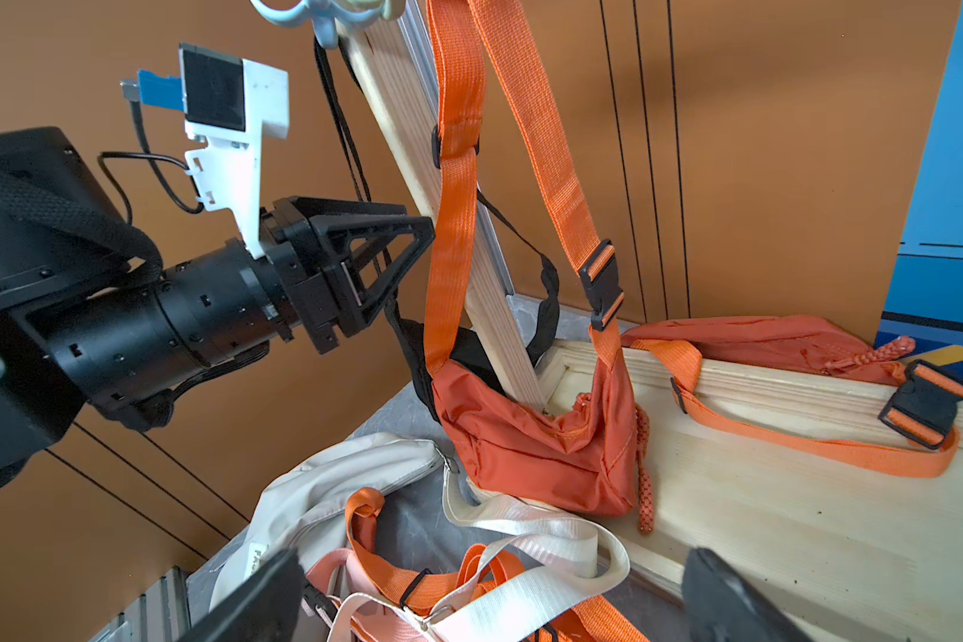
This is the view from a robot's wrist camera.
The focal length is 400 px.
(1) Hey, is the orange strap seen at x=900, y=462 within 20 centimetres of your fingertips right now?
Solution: No
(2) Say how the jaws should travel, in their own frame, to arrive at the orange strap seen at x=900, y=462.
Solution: 35.4 centimetres right, then 15.2 centimetres down, then 20.7 centimetres forward
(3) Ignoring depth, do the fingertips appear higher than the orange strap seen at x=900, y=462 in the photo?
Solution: No
